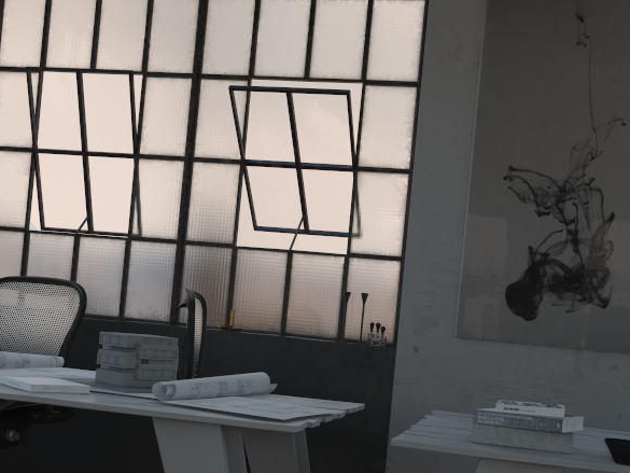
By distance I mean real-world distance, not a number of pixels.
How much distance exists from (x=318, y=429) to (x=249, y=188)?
138cm

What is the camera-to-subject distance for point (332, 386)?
4760 millimetres

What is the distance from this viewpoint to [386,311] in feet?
16.1

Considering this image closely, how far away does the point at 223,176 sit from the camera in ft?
17.0

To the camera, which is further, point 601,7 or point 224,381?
point 601,7

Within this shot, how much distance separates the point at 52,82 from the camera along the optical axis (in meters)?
5.32

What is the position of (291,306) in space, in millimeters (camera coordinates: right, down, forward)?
(-125, 370, 5016)

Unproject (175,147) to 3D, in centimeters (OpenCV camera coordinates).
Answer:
(-76, -48, 526)

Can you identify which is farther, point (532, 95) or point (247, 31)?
point (247, 31)

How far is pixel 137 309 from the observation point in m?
5.21

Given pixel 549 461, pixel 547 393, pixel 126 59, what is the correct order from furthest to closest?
pixel 126 59 → pixel 547 393 → pixel 549 461

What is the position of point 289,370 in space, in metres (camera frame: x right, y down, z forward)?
(-0.13, 0.68, 4.82)

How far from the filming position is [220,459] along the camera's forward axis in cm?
263

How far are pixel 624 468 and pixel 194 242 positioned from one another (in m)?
3.21

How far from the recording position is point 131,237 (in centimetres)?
525

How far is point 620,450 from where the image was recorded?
8.70ft

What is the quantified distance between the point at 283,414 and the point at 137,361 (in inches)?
28.2

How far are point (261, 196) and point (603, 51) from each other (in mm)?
1923

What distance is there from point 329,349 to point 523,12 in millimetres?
1863

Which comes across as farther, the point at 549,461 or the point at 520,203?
the point at 520,203

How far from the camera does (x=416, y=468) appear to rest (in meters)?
4.46

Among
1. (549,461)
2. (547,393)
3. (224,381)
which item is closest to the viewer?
(549,461)

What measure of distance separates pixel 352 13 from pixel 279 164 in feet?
2.86
